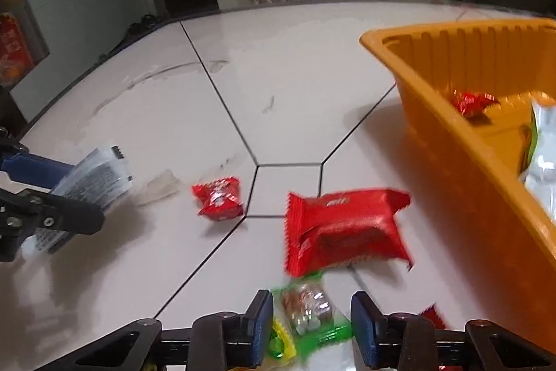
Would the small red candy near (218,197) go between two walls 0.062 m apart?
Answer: Yes
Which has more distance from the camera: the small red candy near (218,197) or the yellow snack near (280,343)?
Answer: small red candy
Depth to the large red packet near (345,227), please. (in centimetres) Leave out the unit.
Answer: 17.0
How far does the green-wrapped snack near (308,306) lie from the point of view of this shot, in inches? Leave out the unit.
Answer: 6.2
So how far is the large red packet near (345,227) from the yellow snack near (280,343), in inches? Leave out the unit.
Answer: 2.4
